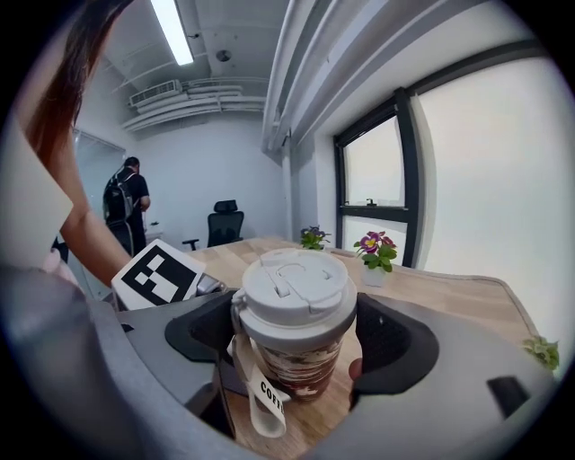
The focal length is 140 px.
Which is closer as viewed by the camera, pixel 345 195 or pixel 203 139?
pixel 345 195

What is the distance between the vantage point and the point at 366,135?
101.7 cm

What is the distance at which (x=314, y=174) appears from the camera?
1512 millimetres

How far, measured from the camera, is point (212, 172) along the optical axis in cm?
207.4

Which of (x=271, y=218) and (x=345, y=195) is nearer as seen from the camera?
(x=345, y=195)

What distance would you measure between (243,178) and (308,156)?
1.265 m

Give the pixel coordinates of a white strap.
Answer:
[260, 399]

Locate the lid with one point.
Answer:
[297,287]

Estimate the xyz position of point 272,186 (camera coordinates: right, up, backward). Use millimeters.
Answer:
(-392, 791, -2419)

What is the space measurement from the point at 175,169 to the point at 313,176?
2.410 metres

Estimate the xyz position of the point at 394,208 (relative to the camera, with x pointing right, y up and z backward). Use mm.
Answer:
(748, 152, -869)

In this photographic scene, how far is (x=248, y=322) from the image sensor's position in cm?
5.7

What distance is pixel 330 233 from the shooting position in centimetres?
160.7

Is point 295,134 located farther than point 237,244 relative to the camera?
Yes

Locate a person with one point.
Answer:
(126, 203)

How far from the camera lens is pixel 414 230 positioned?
2.280 ft

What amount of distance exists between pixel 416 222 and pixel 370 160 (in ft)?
2.288

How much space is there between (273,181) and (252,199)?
1.690 ft

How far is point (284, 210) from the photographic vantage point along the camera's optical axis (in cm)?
224.3

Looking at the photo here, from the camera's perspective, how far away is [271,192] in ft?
7.980
